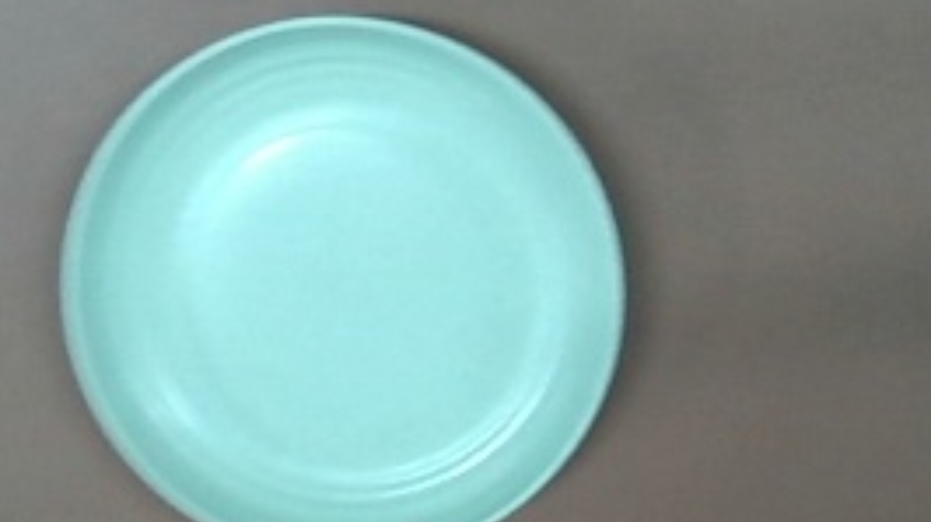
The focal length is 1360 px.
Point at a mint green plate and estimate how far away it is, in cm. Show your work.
Pixel: (344, 243)
Endpoints: (64, 290), (621, 290)
Size in pixels = 621 − 64 = 557 px
Actual size ≈ 19.9 cm
Distance = focal length × actual size ÷ size in pixels = 1360 × 19.9 ÷ 557 = 48.6 cm
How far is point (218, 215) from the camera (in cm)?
50.2
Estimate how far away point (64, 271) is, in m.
0.48
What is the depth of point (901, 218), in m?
0.49
